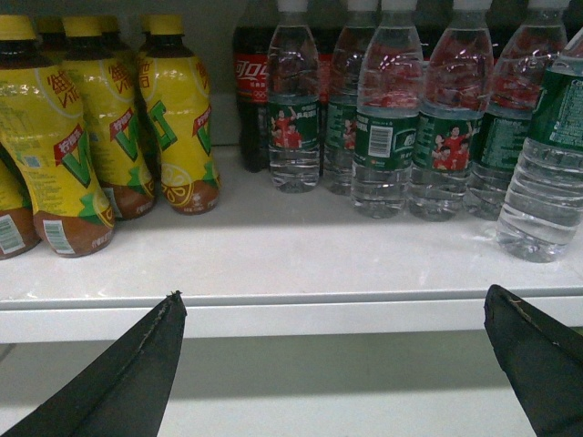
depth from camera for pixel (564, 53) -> 0.279 metres
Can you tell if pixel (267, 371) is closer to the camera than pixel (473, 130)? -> nope
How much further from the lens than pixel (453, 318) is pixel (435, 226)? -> 0.090 metres
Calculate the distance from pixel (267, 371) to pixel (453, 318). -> 0.314 metres
